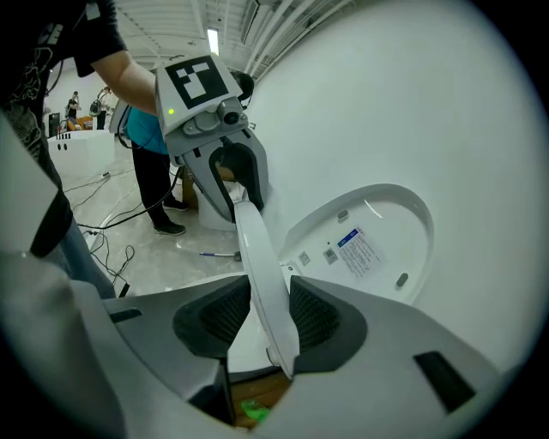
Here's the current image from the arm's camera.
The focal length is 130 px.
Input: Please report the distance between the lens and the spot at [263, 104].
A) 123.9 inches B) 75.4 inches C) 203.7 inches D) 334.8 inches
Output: B
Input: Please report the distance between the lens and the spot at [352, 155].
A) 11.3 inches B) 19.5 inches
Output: B
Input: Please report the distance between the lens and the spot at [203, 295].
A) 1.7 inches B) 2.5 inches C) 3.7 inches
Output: B
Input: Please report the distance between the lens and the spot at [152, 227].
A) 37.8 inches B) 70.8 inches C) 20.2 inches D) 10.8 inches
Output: A
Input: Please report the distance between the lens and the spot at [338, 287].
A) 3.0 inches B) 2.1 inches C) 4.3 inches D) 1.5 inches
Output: A
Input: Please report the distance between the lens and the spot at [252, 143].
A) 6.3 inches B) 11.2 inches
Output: A
